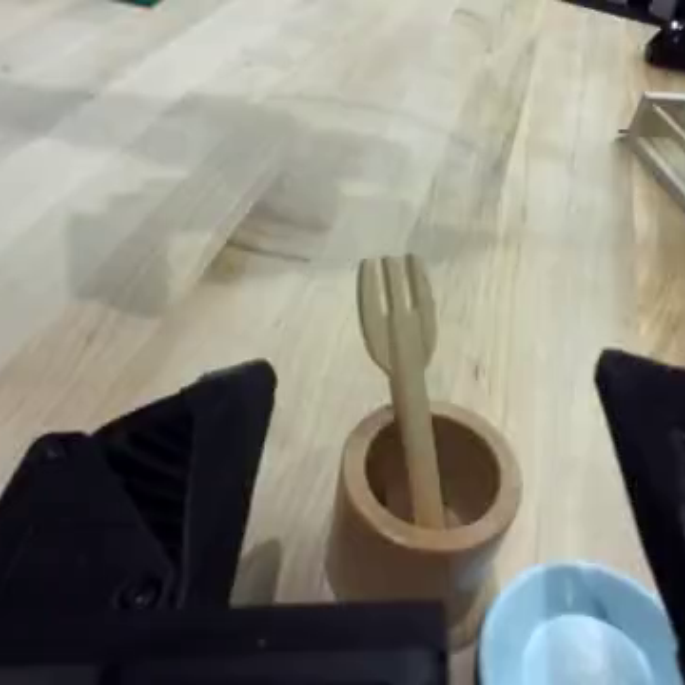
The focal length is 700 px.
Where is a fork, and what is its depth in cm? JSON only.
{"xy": [402, 383], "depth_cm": 22.2}
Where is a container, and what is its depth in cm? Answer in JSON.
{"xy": [364, 550], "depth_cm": 20.8}
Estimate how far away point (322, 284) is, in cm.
35.9
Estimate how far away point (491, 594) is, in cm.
25.1
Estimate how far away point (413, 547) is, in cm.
19.8
